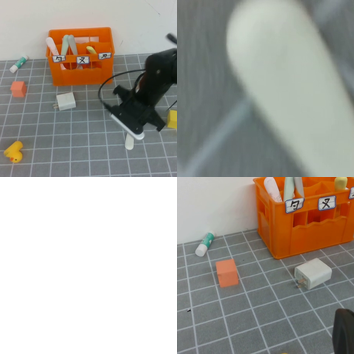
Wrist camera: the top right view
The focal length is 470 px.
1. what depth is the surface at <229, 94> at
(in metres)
0.124
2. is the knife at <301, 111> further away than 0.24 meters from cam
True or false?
False
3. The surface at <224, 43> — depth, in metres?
0.121
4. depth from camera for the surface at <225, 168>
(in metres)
0.127
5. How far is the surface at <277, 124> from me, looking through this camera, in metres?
0.127
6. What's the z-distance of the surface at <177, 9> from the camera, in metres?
0.117
